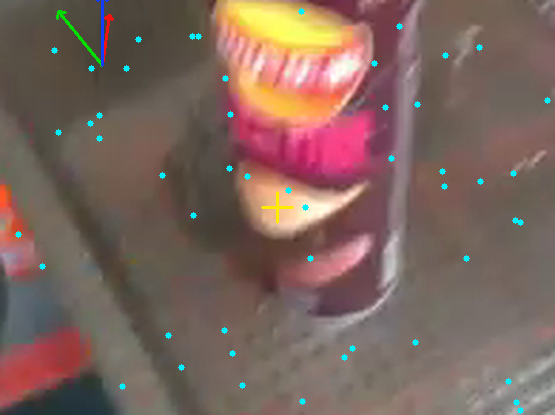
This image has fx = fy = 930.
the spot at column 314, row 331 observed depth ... 45.2cm
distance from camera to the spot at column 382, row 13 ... 30.3cm
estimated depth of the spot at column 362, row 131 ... 34.1cm
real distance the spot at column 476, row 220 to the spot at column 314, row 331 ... 10.3cm
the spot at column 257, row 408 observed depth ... 43.4cm
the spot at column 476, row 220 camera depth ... 47.7cm
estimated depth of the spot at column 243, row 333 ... 45.3cm
